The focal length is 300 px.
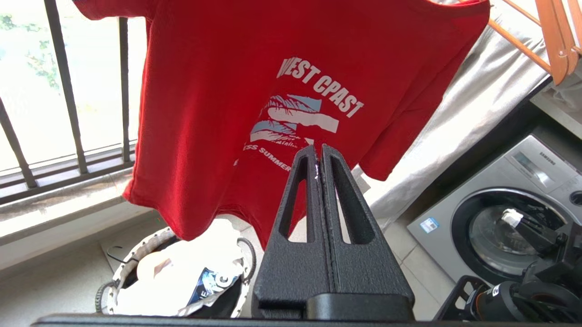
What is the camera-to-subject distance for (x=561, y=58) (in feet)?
1.727

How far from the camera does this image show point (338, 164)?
121 mm

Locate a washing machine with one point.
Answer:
(500, 213)

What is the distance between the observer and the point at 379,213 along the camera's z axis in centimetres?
102.3

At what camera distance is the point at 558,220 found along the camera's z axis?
114.3cm

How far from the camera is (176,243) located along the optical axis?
997mm

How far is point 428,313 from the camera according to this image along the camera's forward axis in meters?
1.462

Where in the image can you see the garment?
(218, 91)
